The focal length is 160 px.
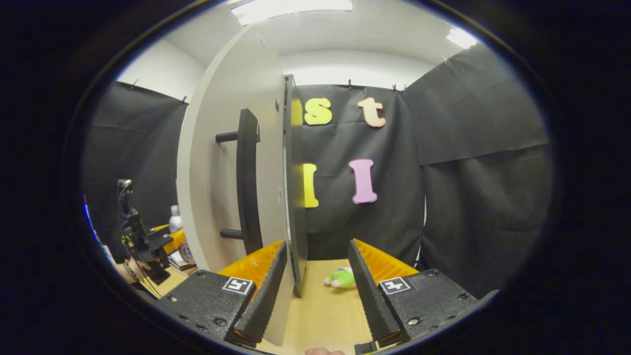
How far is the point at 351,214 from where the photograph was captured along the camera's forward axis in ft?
2.576

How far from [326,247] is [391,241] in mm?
398

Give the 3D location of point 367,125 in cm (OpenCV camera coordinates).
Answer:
(28.6, -35.2, 80.7)

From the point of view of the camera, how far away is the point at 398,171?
32.32 inches

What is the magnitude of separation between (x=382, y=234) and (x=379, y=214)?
14.6 cm

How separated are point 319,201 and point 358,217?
0.759 feet

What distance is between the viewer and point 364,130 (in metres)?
0.803

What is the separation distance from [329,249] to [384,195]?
45.4 centimetres

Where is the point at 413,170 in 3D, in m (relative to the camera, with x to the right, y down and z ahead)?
(0.587, -0.071, 0.831)

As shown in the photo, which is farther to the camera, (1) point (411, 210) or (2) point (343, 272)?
(1) point (411, 210)

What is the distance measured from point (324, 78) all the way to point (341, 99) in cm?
31.2

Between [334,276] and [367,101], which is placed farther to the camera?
[367,101]

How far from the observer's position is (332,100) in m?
0.803

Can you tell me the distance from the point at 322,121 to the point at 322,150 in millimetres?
185

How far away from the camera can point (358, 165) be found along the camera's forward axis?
0.775 m

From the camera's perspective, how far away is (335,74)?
0.902 meters

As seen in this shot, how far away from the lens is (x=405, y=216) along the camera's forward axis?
2.701ft

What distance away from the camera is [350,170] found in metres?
0.789

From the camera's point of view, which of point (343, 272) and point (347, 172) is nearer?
point (343, 272)

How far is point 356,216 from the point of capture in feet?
2.591

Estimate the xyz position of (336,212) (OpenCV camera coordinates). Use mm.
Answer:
(100, 178, 778)
